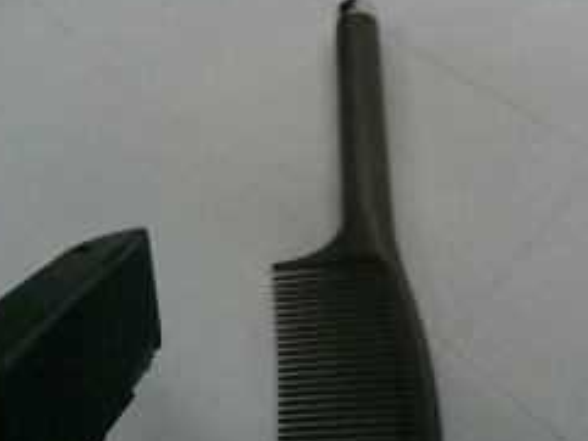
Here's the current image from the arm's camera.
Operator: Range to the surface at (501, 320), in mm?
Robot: 169
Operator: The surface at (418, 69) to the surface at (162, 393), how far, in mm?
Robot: 163
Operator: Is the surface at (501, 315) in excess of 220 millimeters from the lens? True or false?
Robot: False
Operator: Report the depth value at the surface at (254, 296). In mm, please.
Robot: 197
